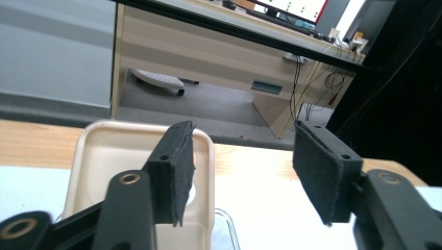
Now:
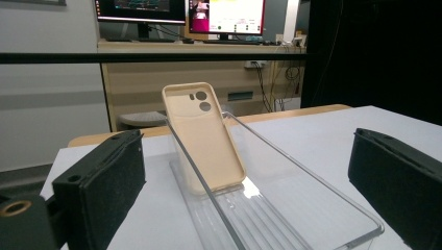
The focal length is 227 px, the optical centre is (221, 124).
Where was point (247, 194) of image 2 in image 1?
out of view
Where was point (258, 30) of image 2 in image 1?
[313, 17]
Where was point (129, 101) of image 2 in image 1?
[141, 55]
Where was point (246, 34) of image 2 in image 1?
[298, 18]
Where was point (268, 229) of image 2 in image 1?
out of view
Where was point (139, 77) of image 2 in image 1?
[158, 31]
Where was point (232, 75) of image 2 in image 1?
[266, 62]
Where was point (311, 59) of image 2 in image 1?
[363, 74]
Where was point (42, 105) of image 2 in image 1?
[38, 29]
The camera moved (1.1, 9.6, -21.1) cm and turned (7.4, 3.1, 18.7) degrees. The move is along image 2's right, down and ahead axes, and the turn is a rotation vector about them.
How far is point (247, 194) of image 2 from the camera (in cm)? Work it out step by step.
Same point in image 1: out of view, so can't triangulate
Estimated depth ~ 28.5 cm
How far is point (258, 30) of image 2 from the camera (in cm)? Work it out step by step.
Same point in image 1: (313, 17)
Lens distortion: small
Without the rotation = (313, 17) rotated by (-7.4, -3.1, -18.7) degrees = (263, 32)
Parallax in x = 263 - 258 = 5 px, too small to triangulate
Estimated depth ~ 190.8 cm
